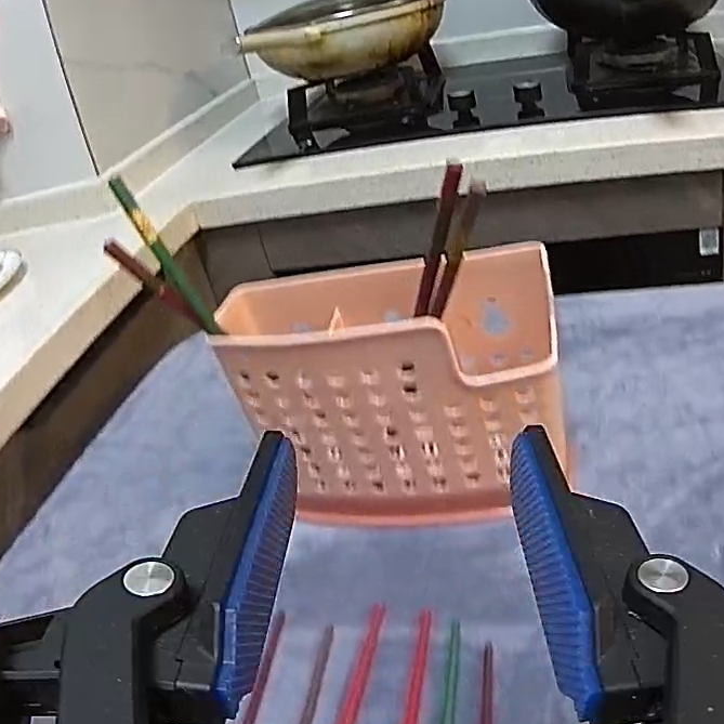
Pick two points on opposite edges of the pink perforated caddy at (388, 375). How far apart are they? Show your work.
Real size: about 15.6 cm
Edge pixels: (373, 267), (410, 523)
Size in the image = sqrt((410 - 373)^2 + (523 - 267)^2) = 259 px
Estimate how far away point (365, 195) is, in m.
0.806
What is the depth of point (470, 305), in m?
0.382
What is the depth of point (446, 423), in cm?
35.0
